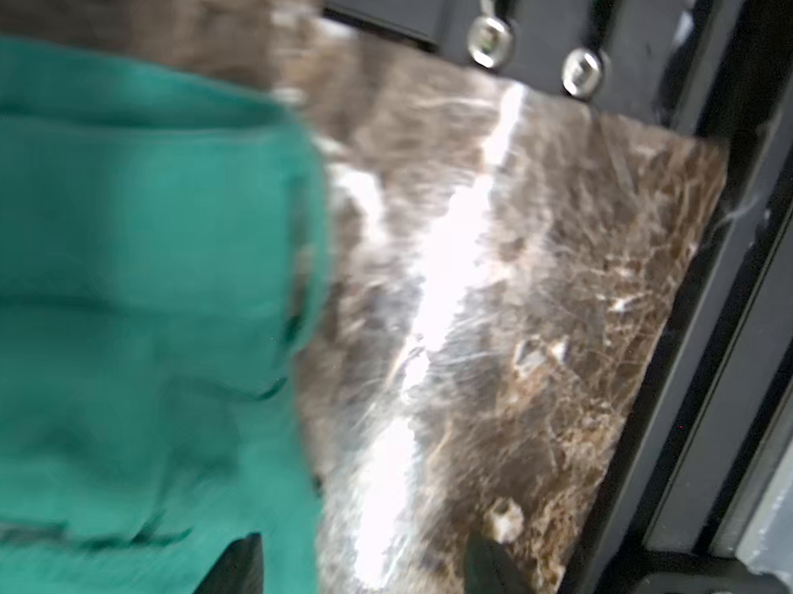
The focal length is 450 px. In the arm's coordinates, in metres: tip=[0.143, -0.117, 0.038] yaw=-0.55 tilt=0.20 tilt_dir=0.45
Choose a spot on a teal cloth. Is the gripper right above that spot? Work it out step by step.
Teal cloth: pixel (24, 229)
Spot straight below the gripper: (347, 447)
Error right in the picture ≈ -0.071 m
Error up in the picture ≈ 0.060 m
Picture right, in the arm's axes = (cos(yaw), sin(yaw)) = (cos(-0.55), sin(-0.55)) = (0.853, -0.523)
Picture up, in the arm's axes = (-sin(yaw), cos(yaw)) = (0.523, 0.853)
Move = error right * picture right + error up * picture up = -0.071 * (0.853, -0.523) + 0.060 * (0.523, 0.853) = (-0.029, 0.088) m
Goal = tip + move = (0.143, -0.117) + (-0.029, 0.088) = (0.114, -0.029) m
Distance to move = sqrt((-0.029)^2 + 0.088^2) = 0.093 m
Lined up (within 0.02 m)? 0.093 >= 0.02, so no
